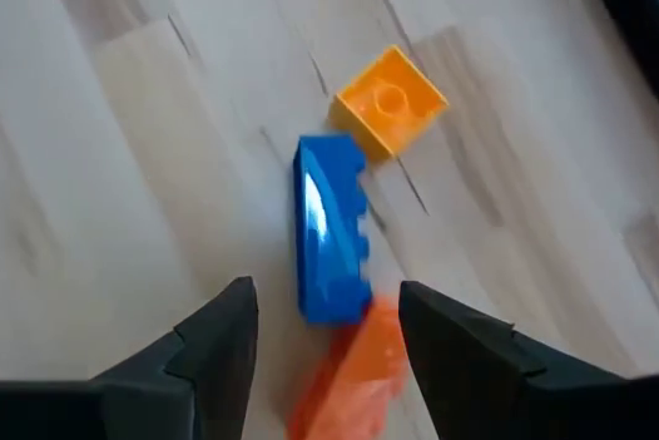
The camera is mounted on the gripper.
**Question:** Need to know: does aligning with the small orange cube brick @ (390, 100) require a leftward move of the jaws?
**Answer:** No.

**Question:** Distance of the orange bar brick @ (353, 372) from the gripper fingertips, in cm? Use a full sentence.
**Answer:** The straight-line distance between the gripper tips and the orange bar brick @ (353, 372) is 4.5 centimetres.

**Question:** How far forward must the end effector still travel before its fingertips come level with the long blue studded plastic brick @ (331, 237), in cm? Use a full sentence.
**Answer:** Depth-wise, along the approach, the long blue studded plastic brick @ (331, 237) lies in front of the fingers by 3.7 centimetres.

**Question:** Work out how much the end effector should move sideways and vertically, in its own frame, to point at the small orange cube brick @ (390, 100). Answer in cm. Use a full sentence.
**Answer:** The in-plane displacement from the gripper axis to the small orange cube brick @ (390, 100) amounts to 2.7 centimetres right and 4.5 centimetres up.

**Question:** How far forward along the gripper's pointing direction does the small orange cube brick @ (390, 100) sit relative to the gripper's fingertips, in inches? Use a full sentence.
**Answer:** In the pointing direction, the distance still to close between the jaws and the small orange cube brick @ (390, 100) is 2.9 inches.

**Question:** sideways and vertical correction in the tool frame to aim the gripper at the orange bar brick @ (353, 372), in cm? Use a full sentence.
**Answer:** The sideways and vertical offset from the gripper's axis to the orange bar brick @ (353, 372) is 1.0 centimetres right and 4.0 centimetres down.

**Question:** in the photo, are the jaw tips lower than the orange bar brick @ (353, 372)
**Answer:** No.

